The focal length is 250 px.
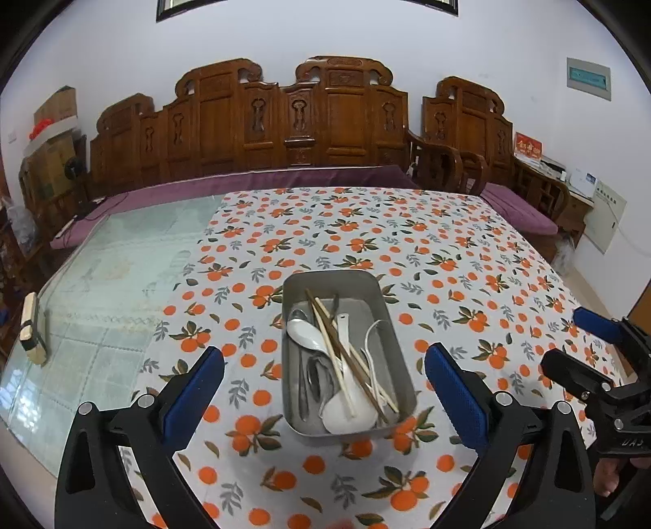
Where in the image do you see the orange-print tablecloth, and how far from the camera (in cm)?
(427, 244), 48.7 cm

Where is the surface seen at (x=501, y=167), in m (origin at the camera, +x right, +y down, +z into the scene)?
(1.165, -0.718, 1.228)

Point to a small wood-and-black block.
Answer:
(33, 332)

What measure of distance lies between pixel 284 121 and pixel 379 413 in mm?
1343

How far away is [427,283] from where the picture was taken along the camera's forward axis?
397 millimetres

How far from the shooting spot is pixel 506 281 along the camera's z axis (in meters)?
0.40

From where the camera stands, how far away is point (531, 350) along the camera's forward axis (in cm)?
28.0

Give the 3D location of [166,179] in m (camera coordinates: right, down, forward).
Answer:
(-0.943, -0.578, 1.187)

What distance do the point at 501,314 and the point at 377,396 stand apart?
26.8 cm

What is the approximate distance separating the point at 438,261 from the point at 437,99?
125.6 cm

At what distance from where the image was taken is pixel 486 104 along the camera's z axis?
1.04 metres

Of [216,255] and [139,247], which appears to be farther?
[139,247]

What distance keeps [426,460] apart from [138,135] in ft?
6.06

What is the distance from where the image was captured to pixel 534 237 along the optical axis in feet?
2.85

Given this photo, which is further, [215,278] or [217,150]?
[217,150]

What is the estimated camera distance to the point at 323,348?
277mm

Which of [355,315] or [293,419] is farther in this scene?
[355,315]

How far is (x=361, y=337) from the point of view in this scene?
315mm

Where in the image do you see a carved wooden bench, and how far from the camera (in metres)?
(285, 122), 1.127 metres

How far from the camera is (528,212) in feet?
3.01

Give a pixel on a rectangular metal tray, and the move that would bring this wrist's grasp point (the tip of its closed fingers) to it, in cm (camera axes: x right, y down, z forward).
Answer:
(346, 275), offset (2.9, -3.7, 20.8)
